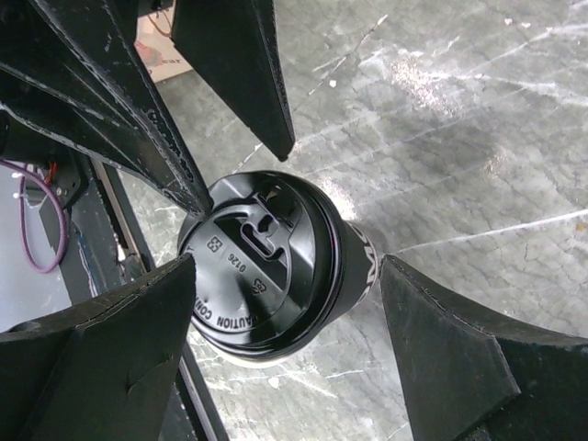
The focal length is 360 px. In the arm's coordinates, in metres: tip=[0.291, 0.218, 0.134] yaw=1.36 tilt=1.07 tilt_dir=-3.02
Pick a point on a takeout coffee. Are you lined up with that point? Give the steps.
Takeout coffee: pixel (266, 266)
Where the gripper would land if it went straight down: (289, 263)
Gap right in the image ≈ -0.014 m
Gap up in the image ≈ -0.001 m
Image right, in the arm's axes = (cos(yaw), sin(yaw)) = (cos(1.36), sin(1.36)) = (0.209, 0.978)
Image up, in the arm's axes = (-sin(yaw), cos(yaw)) = (-0.978, 0.209)
Move = gap right × image right + gap up × image up = -0.014 × (0.209, 0.978) + (-0.001) × (-0.978, 0.209) = (-0.002, -0.014) m
Target = tip + move = (0.291, 0.218) + (-0.002, -0.014) = (0.289, 0.204) m
Length of the move = √((-0.002)² + (-0.014)²) = 0.014 m
Lined up (within 0.02 m)? 0.014 < 0.02, so yes
